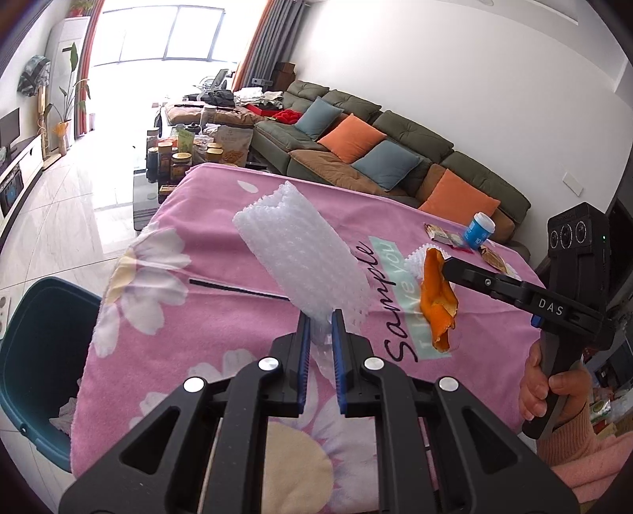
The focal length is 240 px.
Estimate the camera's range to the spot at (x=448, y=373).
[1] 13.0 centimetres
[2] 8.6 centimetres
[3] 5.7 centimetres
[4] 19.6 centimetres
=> [4]
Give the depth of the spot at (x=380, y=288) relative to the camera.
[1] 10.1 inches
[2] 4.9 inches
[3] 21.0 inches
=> [1]
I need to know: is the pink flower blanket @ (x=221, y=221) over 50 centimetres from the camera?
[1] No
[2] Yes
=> [1]
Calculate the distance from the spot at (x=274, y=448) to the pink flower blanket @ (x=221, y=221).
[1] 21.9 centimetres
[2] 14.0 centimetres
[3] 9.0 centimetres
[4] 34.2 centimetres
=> [1]
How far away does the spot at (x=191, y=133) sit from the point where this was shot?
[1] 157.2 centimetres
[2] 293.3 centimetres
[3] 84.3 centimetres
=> [3]
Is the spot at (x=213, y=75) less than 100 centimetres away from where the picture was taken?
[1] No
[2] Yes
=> [1]
